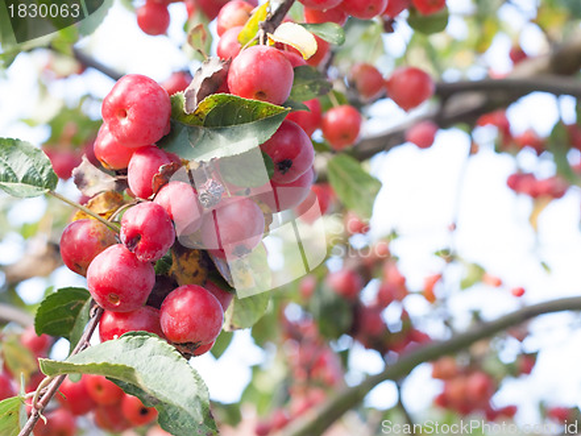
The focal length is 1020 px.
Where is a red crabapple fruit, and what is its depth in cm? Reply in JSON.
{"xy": [137, 111], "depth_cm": 36.2}
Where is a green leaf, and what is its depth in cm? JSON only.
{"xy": [149, 378], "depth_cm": 33.2}
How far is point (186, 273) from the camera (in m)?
0.368
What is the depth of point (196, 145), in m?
0.363
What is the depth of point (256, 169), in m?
0.372
